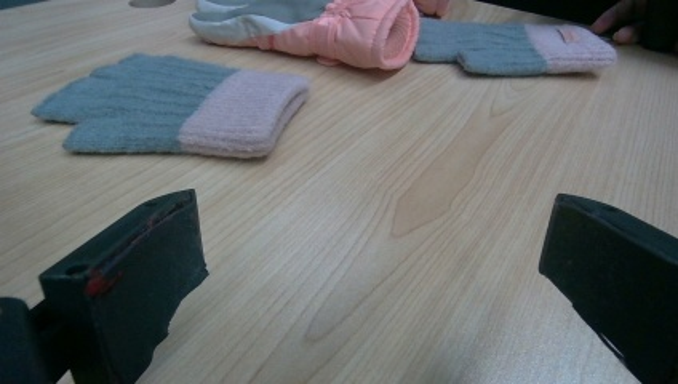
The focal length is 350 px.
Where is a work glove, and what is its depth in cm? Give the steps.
Location: (498, 50)
Edges: (417, 45), (615, 54)
Apparent span = √((615 − 417)² + (54 − 45)²) = 198 px
Real span ≈ 15.2 cm
Depth = focal length × real span ÷ apparent span = 350 × 15.2 ÷ 198 = 26.9 cm
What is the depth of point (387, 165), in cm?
19.1
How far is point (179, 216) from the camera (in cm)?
7.8
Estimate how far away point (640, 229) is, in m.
0.067
